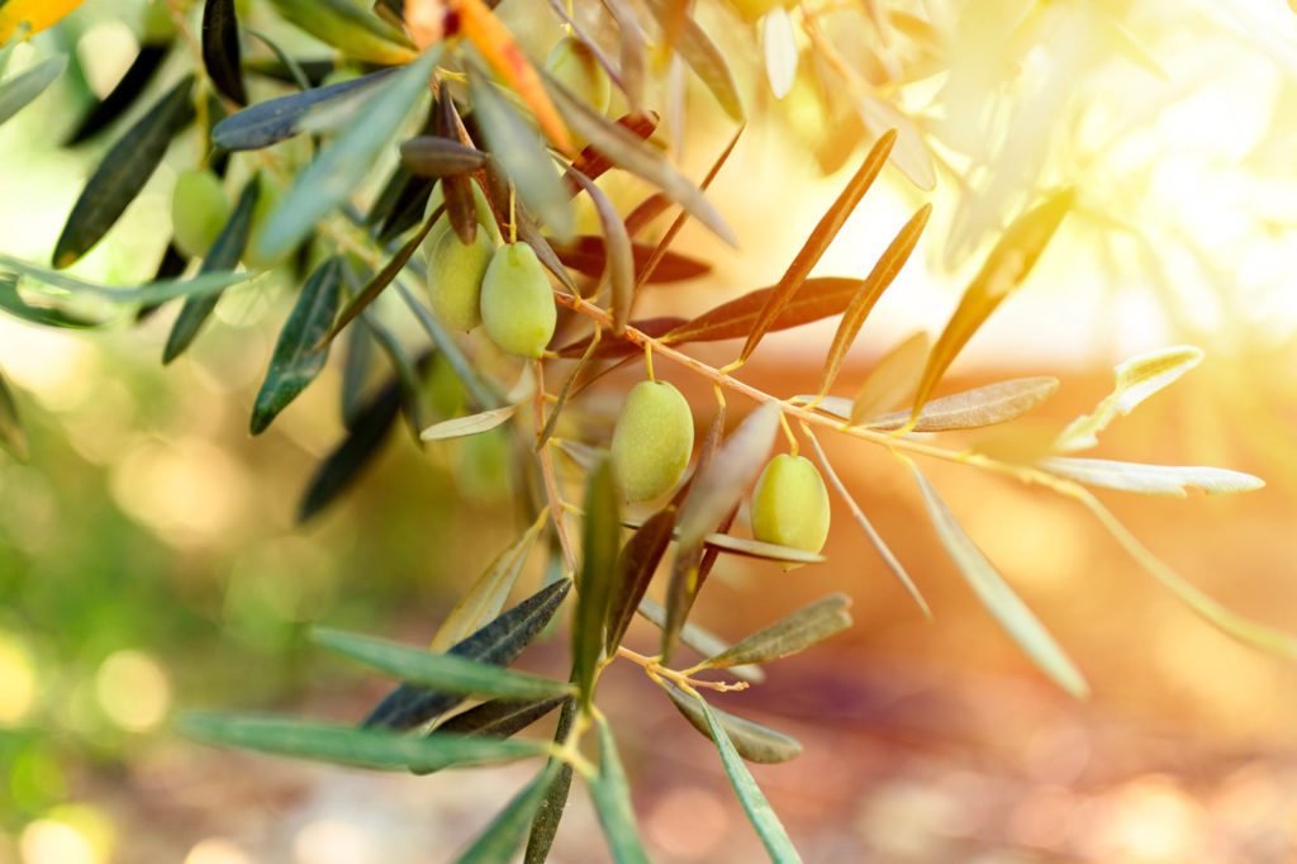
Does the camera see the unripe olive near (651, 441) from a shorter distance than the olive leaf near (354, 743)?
No.
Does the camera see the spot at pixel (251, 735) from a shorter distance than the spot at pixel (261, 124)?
Yes.
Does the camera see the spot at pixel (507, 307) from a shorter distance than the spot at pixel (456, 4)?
No.
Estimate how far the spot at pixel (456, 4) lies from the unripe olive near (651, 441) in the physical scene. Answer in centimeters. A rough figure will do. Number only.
9
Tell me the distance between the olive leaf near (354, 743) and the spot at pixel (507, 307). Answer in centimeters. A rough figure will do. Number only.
8
